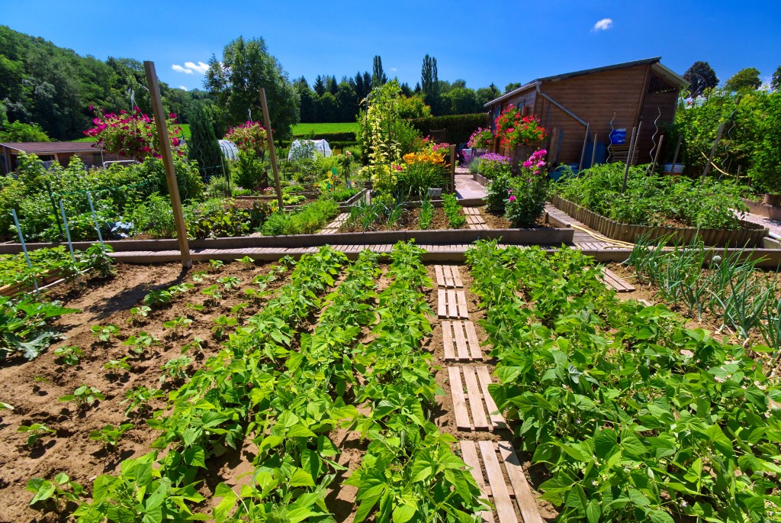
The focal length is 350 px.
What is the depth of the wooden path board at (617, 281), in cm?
406.1
